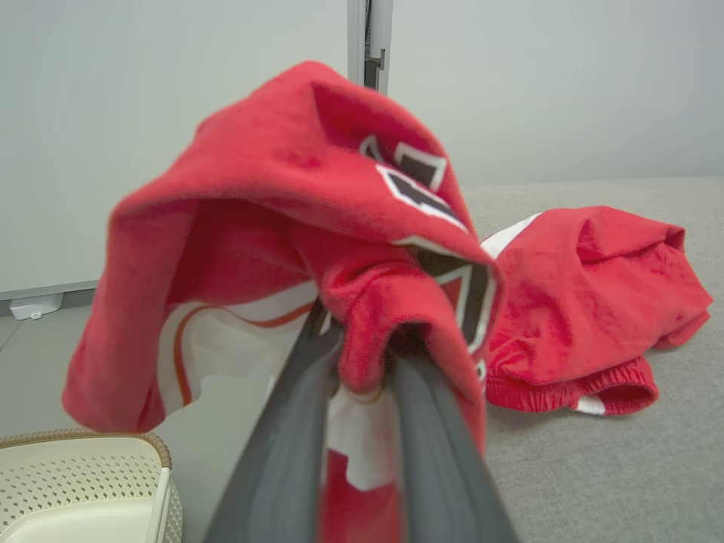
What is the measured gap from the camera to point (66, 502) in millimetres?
489

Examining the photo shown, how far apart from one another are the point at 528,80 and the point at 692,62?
1.335 feet

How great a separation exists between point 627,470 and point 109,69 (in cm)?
80.8

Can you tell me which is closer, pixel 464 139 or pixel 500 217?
pixel 500 217

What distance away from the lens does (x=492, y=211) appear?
45.8cm

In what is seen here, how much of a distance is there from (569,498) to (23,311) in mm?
1061

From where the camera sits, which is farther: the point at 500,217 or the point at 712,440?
the point at 500,217

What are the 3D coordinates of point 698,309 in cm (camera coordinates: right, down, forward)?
(23.9, 2.7, 25.1)

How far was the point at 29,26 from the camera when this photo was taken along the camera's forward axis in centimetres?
52.0

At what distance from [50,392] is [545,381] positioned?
830 millimetres

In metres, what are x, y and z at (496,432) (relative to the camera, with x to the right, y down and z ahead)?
(0.087, 0.104, 0.236)

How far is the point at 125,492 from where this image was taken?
1.624ft

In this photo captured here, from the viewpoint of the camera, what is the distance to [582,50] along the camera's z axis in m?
0.715

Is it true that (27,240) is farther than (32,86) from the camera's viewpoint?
Yes

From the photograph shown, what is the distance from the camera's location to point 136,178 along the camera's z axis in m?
0.687

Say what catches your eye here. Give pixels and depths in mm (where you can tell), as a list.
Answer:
- fabric [277, 204]
- basket [37, 476]: 458 mm

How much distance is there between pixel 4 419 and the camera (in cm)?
61.6

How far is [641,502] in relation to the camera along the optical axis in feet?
0.651
